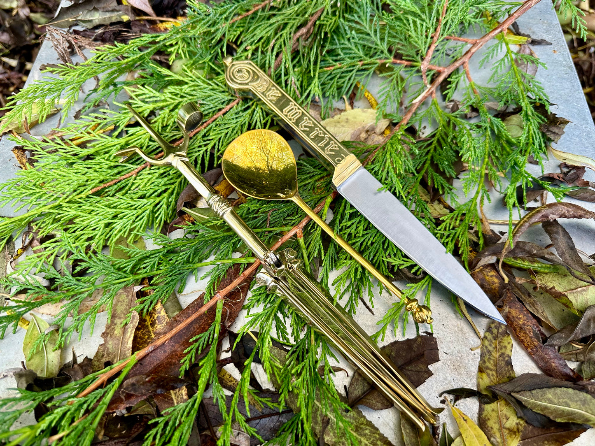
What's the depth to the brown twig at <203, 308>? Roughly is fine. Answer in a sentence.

The depth of the brown twig at <203, 308> is 26 centimetres.

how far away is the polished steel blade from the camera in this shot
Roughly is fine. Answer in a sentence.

In this image, the depth of the polished steel blade is roughly 28 centimetres.

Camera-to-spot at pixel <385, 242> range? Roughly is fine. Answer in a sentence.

From the lens, the spot at pixel <385, 242> is about 29 centimetres away.

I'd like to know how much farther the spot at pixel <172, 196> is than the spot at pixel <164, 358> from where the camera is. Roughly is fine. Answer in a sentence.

Compared with the spot at pixel <164, 358>, the spot at pixel <172, 196> is farther from the lens by 5 centimetres.

